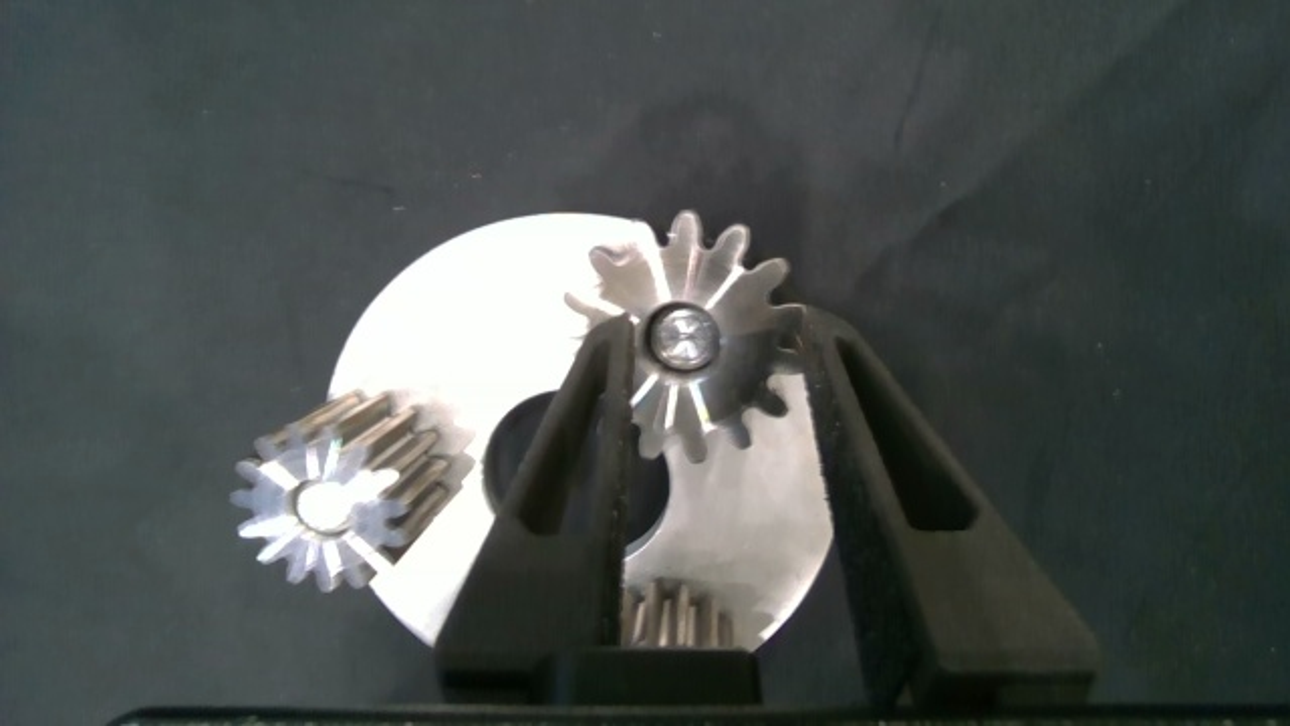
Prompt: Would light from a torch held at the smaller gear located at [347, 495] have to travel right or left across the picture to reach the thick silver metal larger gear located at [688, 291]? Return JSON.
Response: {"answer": "right"}

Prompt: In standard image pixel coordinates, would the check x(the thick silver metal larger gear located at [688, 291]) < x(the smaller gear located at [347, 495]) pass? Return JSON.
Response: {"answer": "no"}

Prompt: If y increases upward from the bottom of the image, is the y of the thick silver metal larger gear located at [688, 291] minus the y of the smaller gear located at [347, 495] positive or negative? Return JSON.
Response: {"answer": "positive"}

